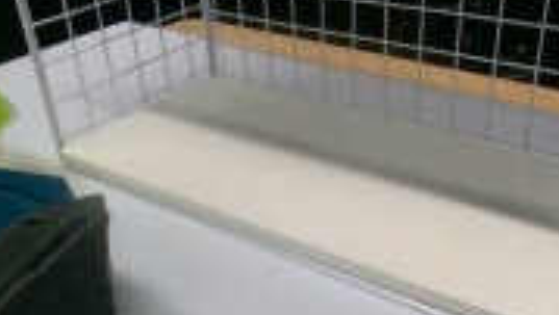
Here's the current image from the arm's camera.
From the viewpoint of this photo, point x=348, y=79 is 576 millimetres away.
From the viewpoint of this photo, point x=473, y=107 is 515 millimetres away.
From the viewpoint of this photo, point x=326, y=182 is 401 millimetres away.
